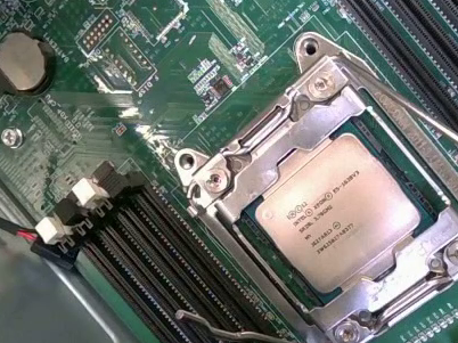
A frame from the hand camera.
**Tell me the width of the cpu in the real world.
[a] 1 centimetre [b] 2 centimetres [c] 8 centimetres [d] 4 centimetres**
d

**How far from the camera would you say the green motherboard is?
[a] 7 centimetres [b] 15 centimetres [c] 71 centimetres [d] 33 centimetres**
b

